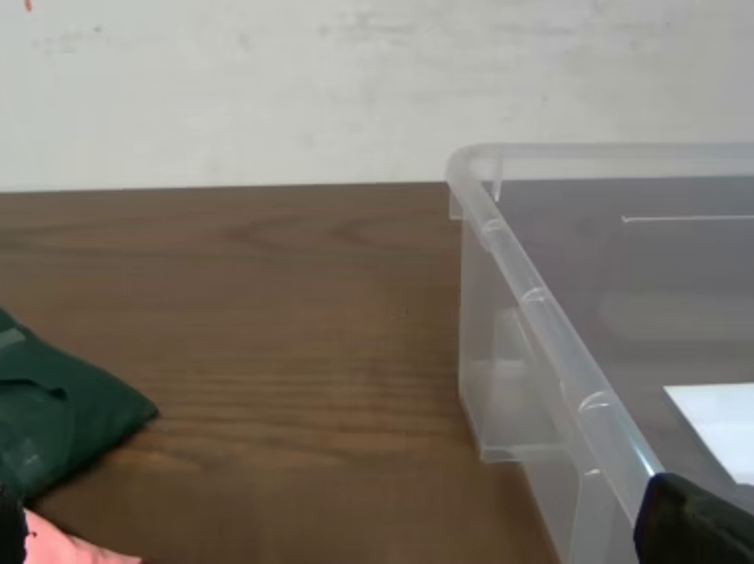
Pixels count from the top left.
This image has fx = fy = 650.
Q: lateral offset of the container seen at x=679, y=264 from the gripper fingers? Roughly is fine.
A: right: 199 mm
Q: What's the along-axis gap between the gripper tips and the container? Roughly is fine.
A: 250 mm
Q: For alignment with the green garment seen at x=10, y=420, would you move the gripper left or right?
A: left
Q: How far does the camera sit from the green garment? Roughly is fine.
A: 303 mm
